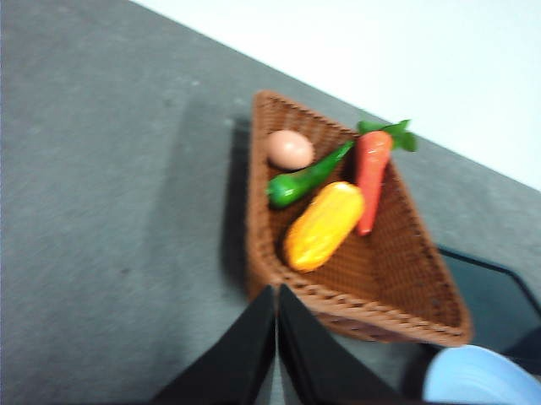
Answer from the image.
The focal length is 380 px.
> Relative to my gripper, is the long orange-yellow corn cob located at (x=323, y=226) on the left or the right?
right
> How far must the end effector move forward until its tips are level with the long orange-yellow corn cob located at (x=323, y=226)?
19.0 cm
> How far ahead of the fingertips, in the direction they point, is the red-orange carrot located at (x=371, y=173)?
32.8 cm
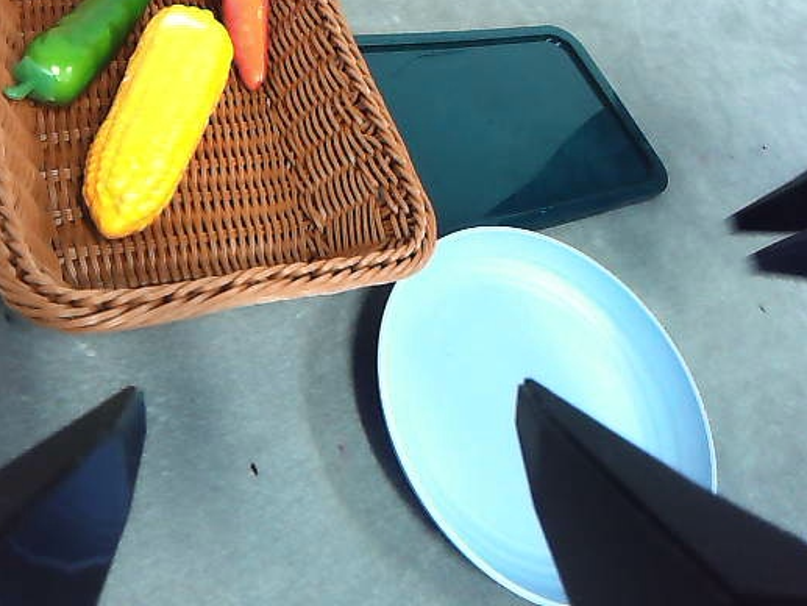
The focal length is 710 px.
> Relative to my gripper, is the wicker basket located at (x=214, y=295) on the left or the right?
left
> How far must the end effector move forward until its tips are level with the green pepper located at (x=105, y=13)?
27.6 cm
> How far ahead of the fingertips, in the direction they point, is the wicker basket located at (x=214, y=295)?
14.7 cm
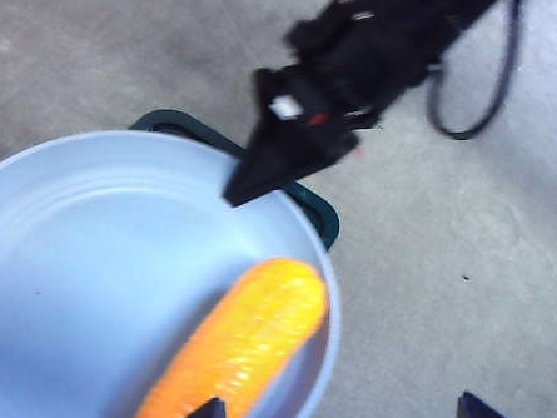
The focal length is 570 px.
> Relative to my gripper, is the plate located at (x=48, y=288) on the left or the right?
left
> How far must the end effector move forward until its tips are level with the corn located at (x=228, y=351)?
15.2 cm
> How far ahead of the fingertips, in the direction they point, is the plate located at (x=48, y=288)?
18.9 cm
